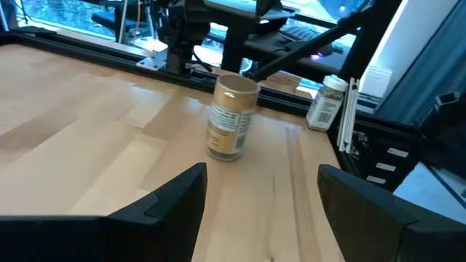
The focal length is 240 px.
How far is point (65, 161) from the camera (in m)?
0.28
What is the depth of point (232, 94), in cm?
28.2
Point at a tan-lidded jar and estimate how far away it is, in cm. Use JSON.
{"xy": [237, 89], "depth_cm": 30.2}
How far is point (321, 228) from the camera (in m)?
0.28
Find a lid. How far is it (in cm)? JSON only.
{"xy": [336, 83], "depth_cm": 44.2}
